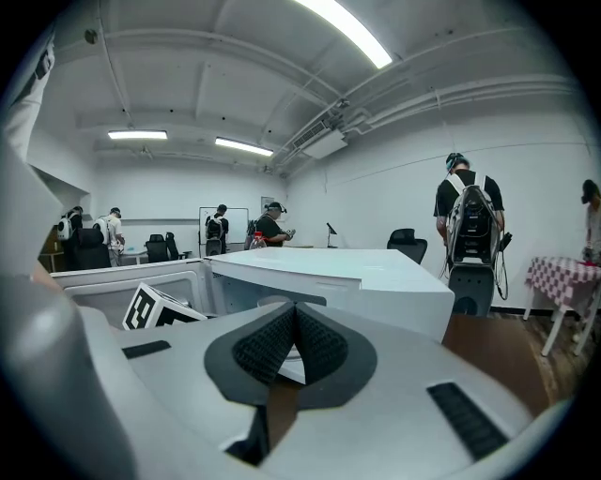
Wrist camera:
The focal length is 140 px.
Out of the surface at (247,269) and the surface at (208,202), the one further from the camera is the surface at (208,202).
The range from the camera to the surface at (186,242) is 305 cm.
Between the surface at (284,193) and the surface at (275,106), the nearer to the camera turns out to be the surface at (275,106).
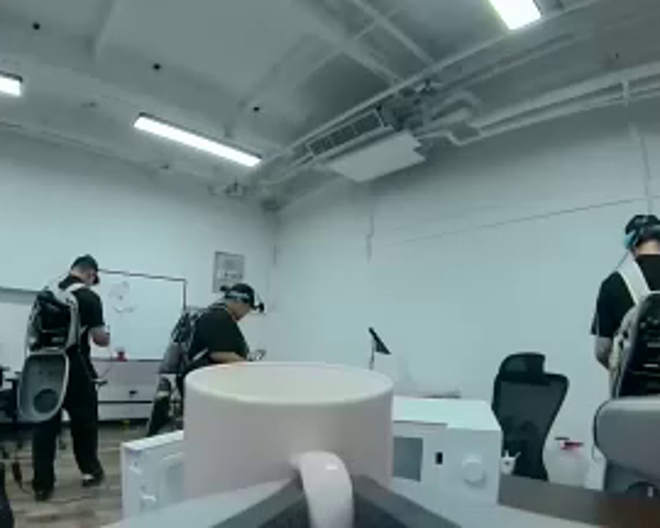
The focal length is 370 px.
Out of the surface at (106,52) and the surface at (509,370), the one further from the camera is the surface at (106,52).
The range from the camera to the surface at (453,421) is 64 cm.
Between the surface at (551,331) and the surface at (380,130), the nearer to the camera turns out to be the surface at (551,331).
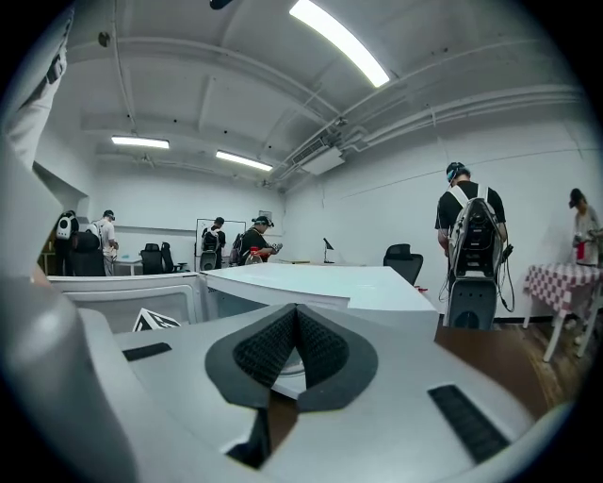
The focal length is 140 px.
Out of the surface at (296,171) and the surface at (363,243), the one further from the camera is the surface at (296,171).
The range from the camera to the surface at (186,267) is 298 cm.
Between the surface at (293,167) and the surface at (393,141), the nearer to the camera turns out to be the surface at (393,141).
